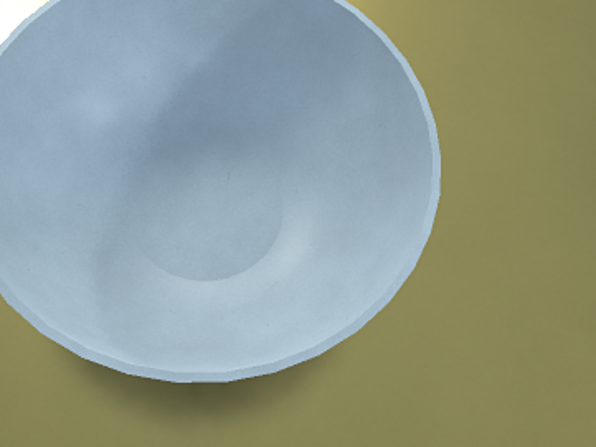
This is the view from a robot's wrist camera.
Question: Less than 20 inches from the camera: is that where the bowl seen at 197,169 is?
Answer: Yep

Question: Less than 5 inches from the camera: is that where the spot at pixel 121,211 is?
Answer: Nope

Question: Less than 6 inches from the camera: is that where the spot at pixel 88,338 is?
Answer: Nope

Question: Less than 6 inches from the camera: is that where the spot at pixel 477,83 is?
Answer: Nope

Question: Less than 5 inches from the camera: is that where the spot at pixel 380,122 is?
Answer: Nope

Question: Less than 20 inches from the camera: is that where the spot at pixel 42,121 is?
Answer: Yep

